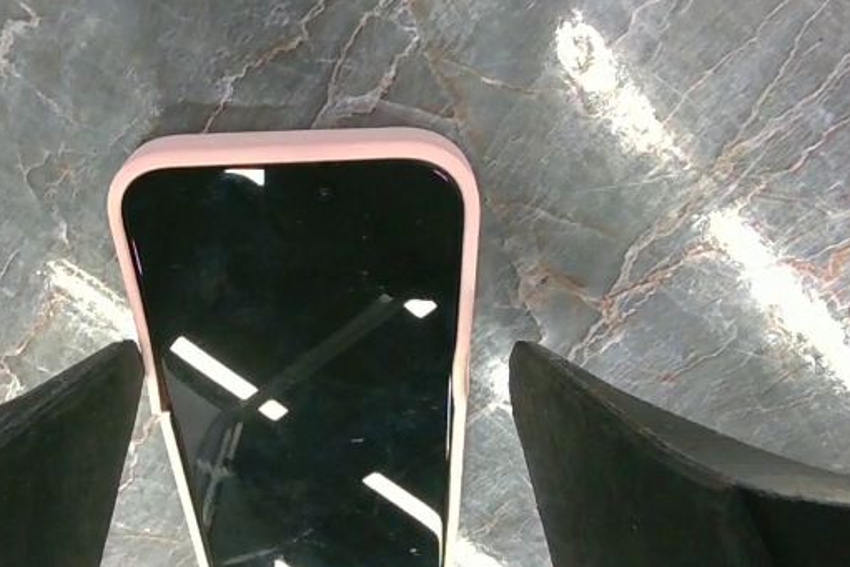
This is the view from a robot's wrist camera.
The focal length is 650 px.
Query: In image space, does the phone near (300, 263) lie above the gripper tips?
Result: yes
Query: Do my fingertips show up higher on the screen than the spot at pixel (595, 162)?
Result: no
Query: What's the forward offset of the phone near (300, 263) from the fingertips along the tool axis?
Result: 0.3 in
